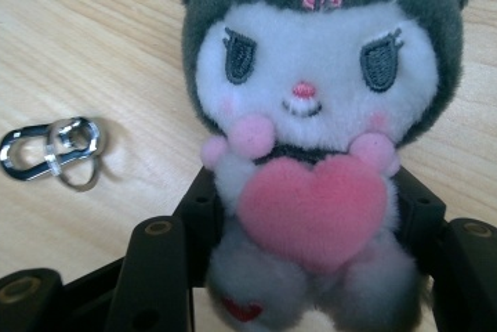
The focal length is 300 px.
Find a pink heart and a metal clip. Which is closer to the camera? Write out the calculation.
Pink heart: at (309, 210), depth: about 6.7 cm
Metal clip: at (66, 130), depth: about 12.8 cm
Compare the depths: 6.7 < 12.8
Closer to the camera: pink heart
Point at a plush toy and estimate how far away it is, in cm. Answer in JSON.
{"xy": [322, 78], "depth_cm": 6.9}
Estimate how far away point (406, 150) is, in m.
0.137
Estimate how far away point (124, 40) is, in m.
0.131
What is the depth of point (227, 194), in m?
0.078
